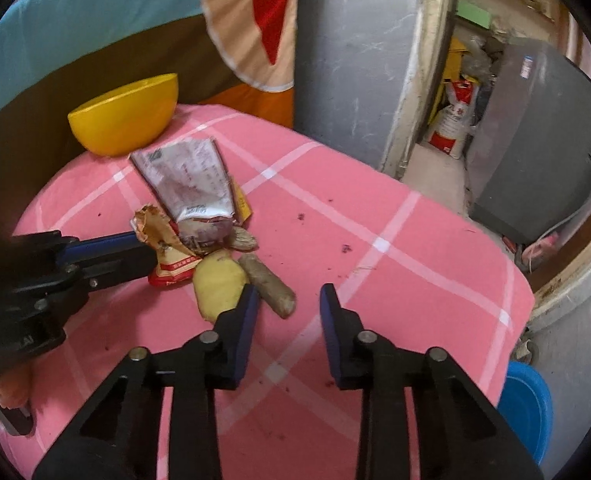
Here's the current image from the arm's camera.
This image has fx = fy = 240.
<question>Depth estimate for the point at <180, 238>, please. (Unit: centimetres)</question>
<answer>Roughly 11.7 cm from the viewpoint.</answer>
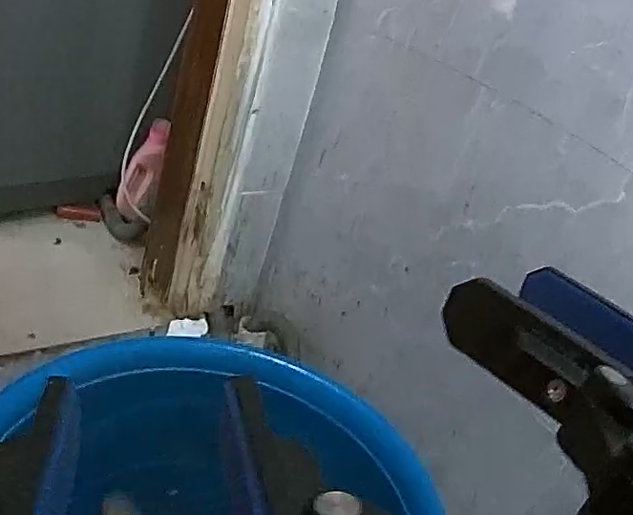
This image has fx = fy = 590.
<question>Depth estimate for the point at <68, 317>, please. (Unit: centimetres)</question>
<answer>Roughly 90.6 cm from the viewpoint.</answer>
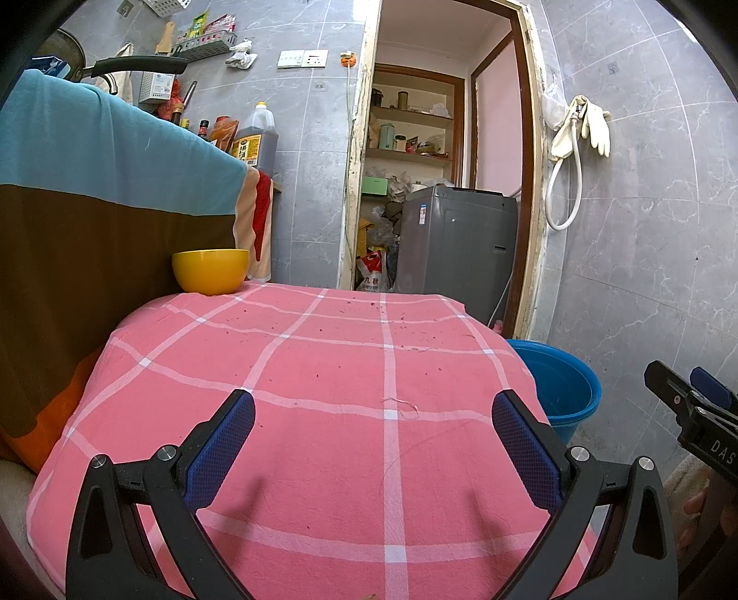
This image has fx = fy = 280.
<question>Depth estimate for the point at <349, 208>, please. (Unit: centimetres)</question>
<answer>Roughly 83.3 cm from the viewpoint.</answer>
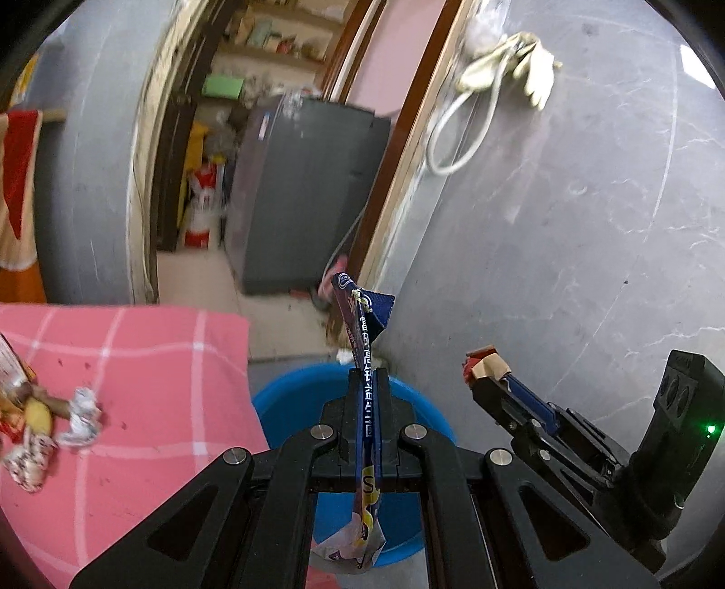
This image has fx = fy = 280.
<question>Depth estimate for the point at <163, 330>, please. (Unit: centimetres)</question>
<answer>Roughly 22.5 cm from the viewpoint.</answer>
